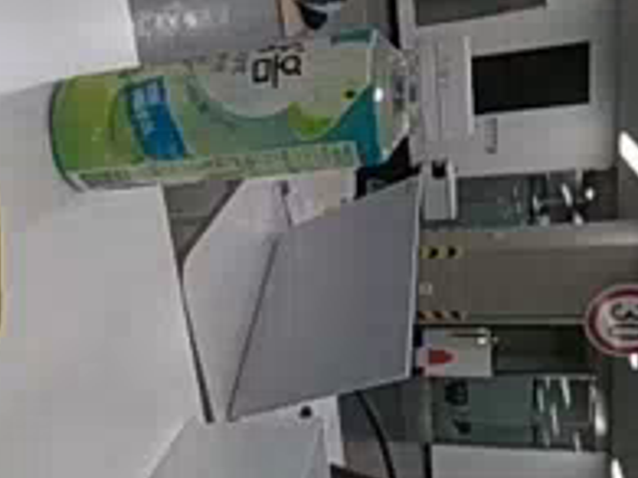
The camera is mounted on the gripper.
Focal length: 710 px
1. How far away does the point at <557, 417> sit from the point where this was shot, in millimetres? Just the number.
11323
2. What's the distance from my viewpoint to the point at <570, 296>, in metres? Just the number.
8.338
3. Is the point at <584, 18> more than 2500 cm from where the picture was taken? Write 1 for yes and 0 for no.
0
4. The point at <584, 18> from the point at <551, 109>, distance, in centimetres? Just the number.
124.7
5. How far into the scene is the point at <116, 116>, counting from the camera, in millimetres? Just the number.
299
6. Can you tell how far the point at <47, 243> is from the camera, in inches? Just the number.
12.1
